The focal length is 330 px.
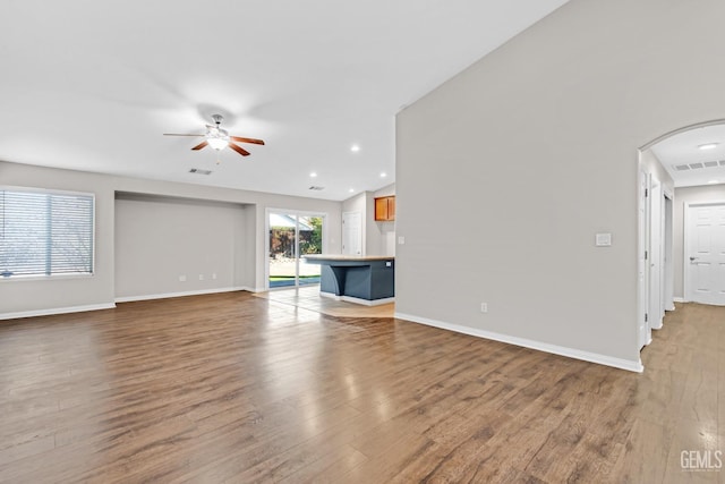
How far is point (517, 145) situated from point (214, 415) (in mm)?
4143

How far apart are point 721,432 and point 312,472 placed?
2.63 metres

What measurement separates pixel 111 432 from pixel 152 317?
3.73 m

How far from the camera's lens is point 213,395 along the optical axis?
2623mm

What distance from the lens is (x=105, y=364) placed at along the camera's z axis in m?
3.29

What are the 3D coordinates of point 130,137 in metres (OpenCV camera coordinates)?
(-3.41, -1.54, 4.82)

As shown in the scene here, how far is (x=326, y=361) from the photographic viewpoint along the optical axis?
11.1 ft

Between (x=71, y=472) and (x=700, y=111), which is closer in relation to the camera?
(x=71, y=472)

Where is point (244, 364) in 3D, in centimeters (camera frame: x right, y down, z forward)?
(-119, 123, 329)

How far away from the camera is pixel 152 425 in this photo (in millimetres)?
2186

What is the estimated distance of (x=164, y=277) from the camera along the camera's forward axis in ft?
24.0

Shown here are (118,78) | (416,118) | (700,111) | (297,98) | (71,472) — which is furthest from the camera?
(416,118)

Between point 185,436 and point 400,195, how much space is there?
4.20 metres

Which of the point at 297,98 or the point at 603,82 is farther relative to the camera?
the point at 297,98

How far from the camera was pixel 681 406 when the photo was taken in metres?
2.46

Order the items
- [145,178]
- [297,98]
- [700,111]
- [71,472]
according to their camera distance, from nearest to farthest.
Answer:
[71,472] → [700,111] → [297,98] → [145,178]

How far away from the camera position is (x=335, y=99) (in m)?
4.48

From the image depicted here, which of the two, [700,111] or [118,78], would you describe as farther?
[118,78]

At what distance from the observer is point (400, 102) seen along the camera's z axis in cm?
498

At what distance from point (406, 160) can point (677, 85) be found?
3145mm

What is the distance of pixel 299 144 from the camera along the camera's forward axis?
576cm

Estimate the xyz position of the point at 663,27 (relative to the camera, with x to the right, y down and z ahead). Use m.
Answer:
(2.81, -2.00, 3.06)

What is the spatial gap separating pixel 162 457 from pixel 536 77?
4.91 meters
